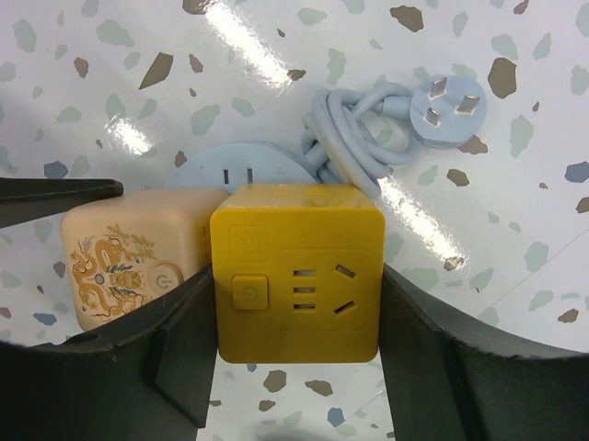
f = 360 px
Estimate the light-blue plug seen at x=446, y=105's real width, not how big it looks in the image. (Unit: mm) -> 42 mm
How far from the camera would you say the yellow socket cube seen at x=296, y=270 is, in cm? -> 12.3 cm
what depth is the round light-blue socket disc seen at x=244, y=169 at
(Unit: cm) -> 19.3 cm
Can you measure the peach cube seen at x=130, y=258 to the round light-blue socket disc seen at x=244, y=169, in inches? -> 3.1 in
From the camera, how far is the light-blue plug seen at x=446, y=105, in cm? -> 19.5 cm
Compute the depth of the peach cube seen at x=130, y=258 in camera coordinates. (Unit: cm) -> 13.6 cm
